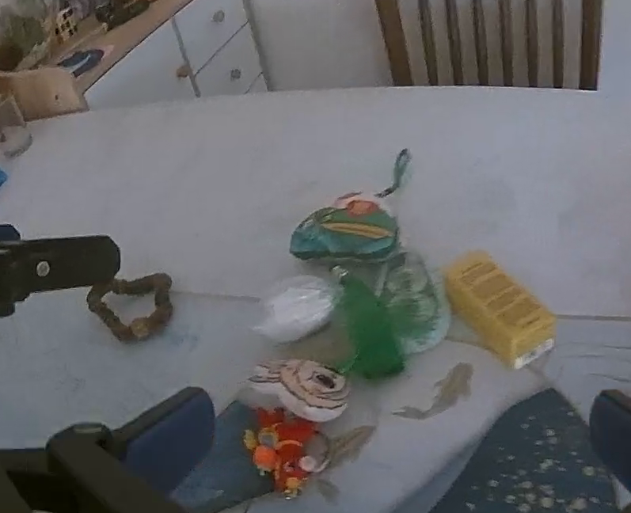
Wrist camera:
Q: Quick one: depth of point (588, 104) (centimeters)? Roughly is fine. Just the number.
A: 52
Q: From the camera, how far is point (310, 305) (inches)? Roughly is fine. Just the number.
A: 14
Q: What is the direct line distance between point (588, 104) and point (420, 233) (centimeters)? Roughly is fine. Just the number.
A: 24
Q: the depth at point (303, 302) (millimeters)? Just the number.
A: 366
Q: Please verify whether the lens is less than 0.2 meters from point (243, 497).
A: No
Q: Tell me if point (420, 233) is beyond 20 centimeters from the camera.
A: Yes
